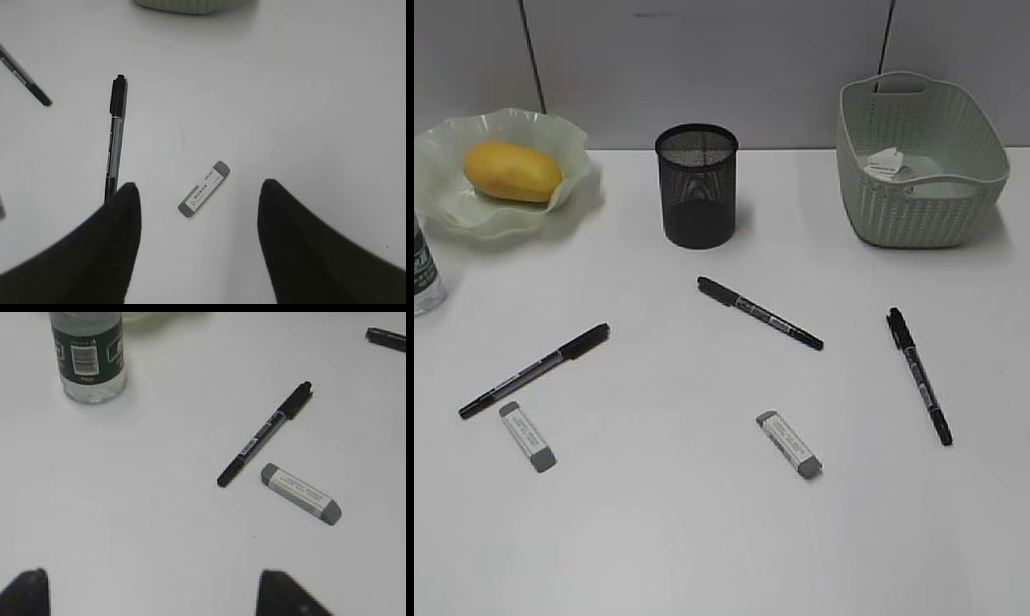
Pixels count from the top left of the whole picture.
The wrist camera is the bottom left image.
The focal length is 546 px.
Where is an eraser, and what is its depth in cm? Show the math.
Position in the image: (300, 493)
Opposite edges: (261, 470), (339, 516)
Span in the image = √((339 - 261)² + (516 - 470)²) = 91 px
True span ≈ 6.6 cm
Distance from the camera = focal length · true span / span in the image = 546 · 6.6 / 91 = 39.6 cm
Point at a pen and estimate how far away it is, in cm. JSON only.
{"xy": [264, 433], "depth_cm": 45.6}
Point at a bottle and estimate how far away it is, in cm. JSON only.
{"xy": [86, 328], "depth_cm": 42.9}
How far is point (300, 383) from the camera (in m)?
0.50
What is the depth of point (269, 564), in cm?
38.7
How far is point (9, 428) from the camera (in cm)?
47.8
